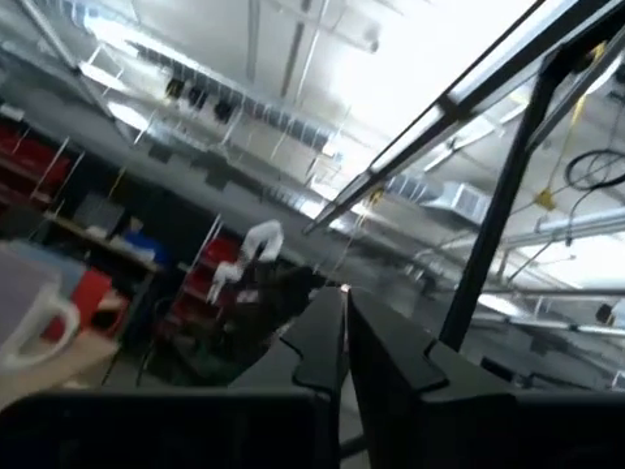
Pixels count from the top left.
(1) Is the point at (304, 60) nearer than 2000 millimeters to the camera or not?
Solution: no
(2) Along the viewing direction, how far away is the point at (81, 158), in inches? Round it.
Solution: 161 inches
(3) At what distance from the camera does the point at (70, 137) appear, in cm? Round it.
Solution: 415 centimeters
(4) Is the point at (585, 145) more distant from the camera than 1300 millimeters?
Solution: yes
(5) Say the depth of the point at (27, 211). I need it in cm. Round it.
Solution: 346 centimeters
